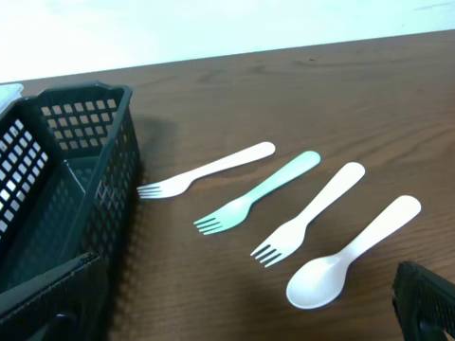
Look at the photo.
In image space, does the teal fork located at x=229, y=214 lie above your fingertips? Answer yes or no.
Yes
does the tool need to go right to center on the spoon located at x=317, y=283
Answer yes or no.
Yes
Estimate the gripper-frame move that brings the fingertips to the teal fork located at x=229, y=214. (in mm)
18 mm left, 91 mm down, 179 mm forward
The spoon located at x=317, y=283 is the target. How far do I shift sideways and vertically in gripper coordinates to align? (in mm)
53 mm right, 108 mm down
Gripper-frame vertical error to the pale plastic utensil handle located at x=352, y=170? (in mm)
67 mm down
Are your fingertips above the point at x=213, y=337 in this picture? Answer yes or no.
Yes
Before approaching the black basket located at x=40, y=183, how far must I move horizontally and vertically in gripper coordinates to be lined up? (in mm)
228 mm left, 81 mm down
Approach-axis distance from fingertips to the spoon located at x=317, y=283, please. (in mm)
About 108 mm
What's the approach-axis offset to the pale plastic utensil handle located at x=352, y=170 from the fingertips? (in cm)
About 22.6 cm
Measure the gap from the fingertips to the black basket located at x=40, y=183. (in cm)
About 32.9 cm
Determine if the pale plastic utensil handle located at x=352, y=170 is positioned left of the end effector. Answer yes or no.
No
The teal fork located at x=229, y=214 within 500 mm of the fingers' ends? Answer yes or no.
Yes
